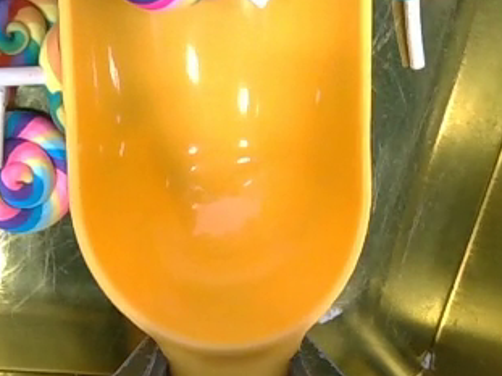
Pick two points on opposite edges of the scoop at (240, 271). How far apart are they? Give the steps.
Physical span ~ 4.6 cm
Edge pixels: (95, 278), (352, 266)
Span in pixels = sqrt((352 - 95)**2 + (278 - 266)**2) = 257 px
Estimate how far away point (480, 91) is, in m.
0.18
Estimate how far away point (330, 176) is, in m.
0.12
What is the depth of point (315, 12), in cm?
12.1
